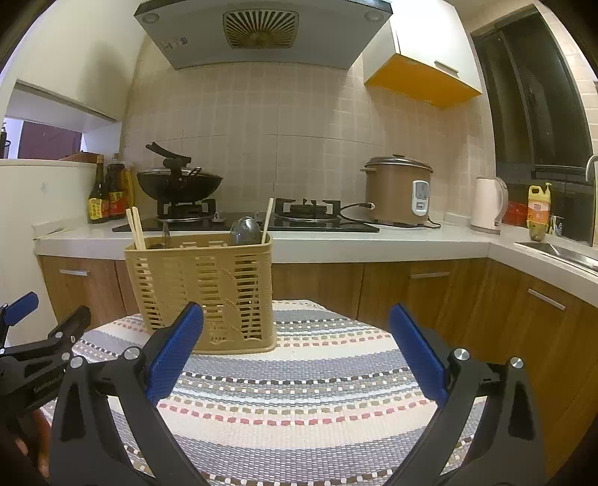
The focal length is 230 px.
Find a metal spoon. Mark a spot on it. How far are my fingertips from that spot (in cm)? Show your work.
Where the fingertips would meet: pixel (299, 306), depth ≈ 12.9 cm
Metal spoon: pixel (245, 231), depth ≈ 29.9 cm
Ahead = object depth - fingertip depth = 29.9 - 12.9 = 17.0 cm
Right of the fingertips ≈ -7.1 cm
Down from the fingertips ≈ -5.3 cm
Total distance = sqrt(ahead^2 + right^2 + down^2) = sqrt(17.0^2 + (-7.1)^2 + (-5.3)^2) = 19.2 cm
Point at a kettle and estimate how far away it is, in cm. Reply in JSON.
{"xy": [490, 204], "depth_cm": 70.9}
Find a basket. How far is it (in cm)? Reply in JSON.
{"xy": [206, 292], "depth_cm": 24.4}
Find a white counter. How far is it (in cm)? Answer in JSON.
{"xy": [374, 243], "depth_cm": 47.7}
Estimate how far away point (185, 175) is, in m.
0.578
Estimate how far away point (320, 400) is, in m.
0.199
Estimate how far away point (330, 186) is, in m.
1.040
